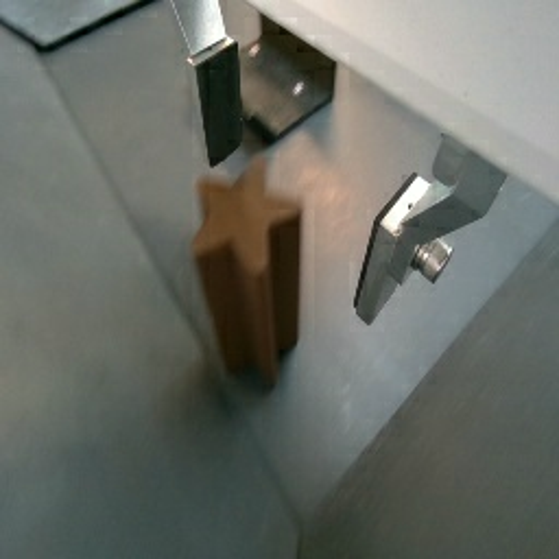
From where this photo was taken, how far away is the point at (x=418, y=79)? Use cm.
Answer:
~6.9 cm.
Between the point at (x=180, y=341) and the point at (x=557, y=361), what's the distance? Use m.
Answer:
~0.207 m.
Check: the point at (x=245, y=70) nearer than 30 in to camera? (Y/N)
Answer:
Y.
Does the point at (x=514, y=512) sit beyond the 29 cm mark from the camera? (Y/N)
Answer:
N.
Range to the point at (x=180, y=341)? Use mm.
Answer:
~220 mm.
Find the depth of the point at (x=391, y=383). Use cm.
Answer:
~22.2 cm.
